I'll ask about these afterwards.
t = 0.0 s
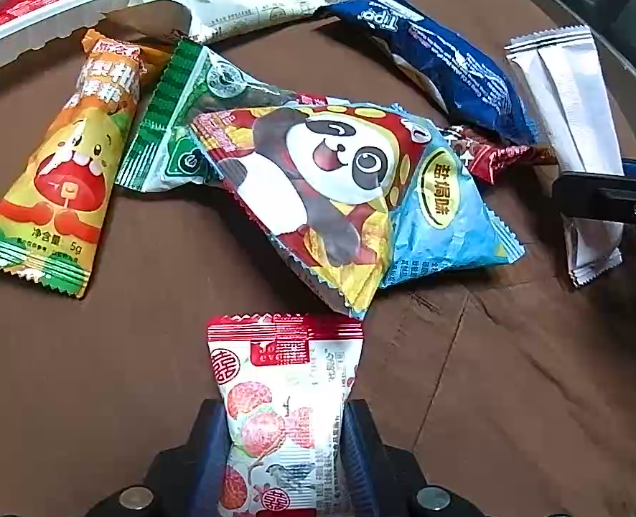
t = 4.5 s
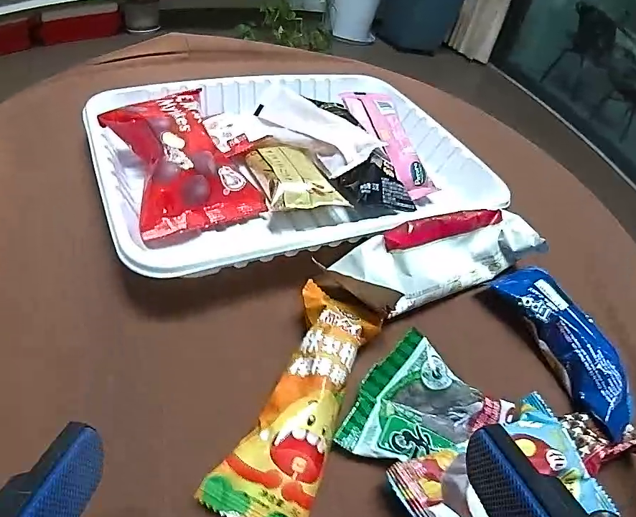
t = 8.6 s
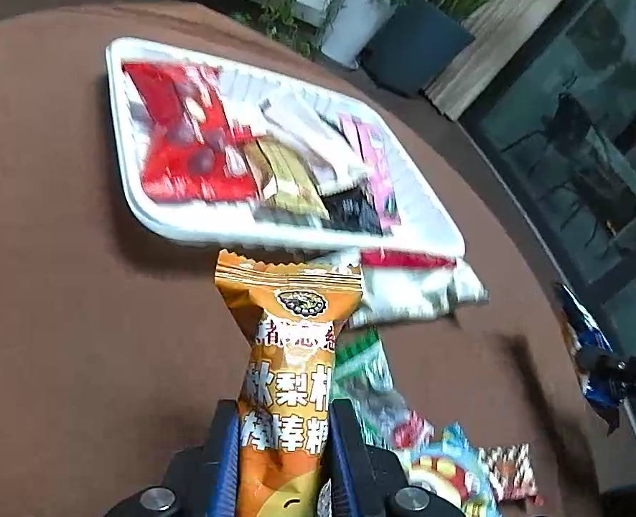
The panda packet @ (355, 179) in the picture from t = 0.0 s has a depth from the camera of 14.8 centimetres.
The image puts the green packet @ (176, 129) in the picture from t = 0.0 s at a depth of 16.5 centimetres.
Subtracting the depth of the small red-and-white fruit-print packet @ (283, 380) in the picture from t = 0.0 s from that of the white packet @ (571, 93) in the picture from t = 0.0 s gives 5.2 centimetres.
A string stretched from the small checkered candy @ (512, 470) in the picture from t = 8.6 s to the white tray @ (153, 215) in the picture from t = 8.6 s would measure 28.4 centimetres.
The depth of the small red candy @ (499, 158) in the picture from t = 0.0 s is 18.9 centimetres.
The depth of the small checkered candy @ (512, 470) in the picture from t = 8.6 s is 26.8 centimetres.
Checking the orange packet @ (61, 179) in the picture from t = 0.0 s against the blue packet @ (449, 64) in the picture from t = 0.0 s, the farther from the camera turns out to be the blue packet.
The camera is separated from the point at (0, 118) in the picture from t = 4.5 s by 34.0 centimetres.
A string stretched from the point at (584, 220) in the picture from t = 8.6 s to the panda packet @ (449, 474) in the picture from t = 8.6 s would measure 267.2 centimetres.
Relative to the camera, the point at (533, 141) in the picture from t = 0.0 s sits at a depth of 21.3 centimetres.
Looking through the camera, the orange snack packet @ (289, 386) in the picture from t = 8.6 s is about 11.0 centimetres away.
